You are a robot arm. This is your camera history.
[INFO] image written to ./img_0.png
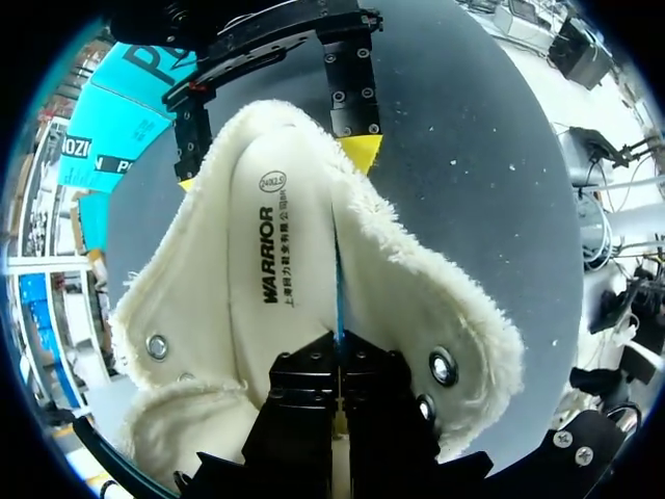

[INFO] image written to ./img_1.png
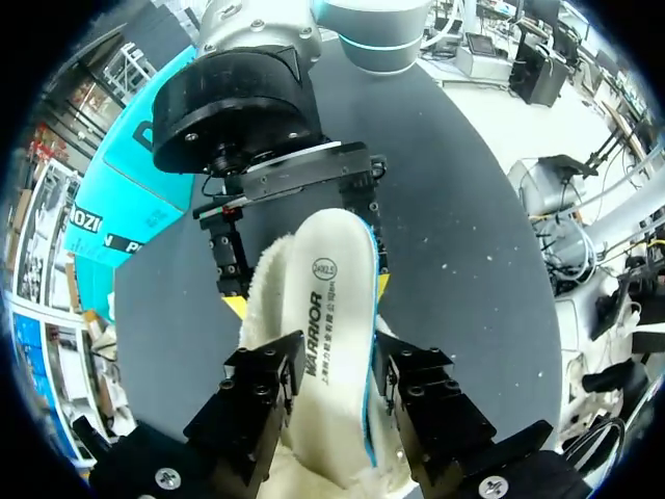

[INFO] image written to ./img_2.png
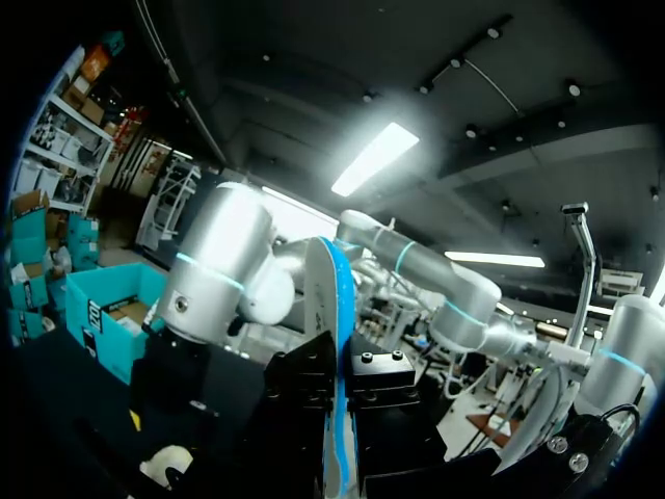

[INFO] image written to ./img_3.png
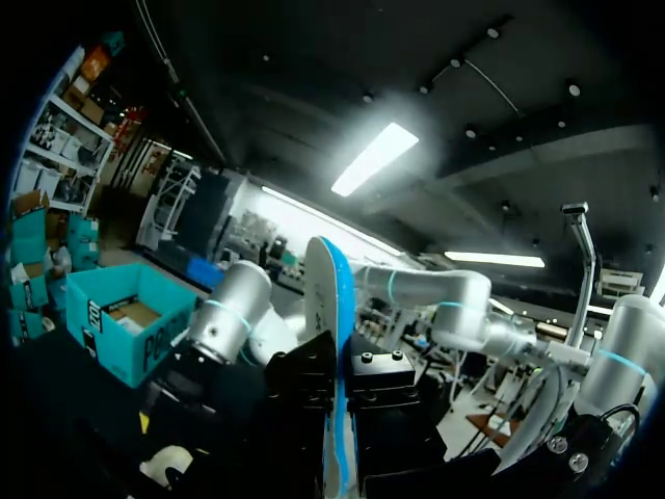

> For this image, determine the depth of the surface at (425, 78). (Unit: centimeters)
Around 138.2cm.
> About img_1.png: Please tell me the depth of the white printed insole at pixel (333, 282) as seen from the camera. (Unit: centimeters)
Around 12.1cm.
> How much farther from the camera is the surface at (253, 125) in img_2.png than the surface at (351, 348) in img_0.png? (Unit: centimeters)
297.6cm.
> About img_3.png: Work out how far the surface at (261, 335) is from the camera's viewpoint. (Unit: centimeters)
Around 39.3cm.
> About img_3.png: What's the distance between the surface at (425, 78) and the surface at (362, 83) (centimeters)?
Around 66.8cm.
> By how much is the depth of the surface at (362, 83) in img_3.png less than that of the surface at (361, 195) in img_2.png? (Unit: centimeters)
231.7cm.
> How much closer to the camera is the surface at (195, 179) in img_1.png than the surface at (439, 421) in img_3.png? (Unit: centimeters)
151.7cm.
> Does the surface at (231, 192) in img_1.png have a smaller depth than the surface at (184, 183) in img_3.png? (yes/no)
Yes.
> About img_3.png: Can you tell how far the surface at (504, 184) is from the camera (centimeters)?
Around 208.3cm.
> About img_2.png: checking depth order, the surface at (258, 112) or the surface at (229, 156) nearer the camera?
The surface at (258, 112).
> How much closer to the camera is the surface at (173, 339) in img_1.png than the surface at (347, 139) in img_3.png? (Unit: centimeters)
253.6cm.
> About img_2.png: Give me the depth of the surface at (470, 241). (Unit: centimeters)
Around 380.1cm.
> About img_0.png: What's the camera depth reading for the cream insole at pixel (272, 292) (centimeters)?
Around 10.3cm.
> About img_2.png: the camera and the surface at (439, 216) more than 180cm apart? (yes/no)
Yes.
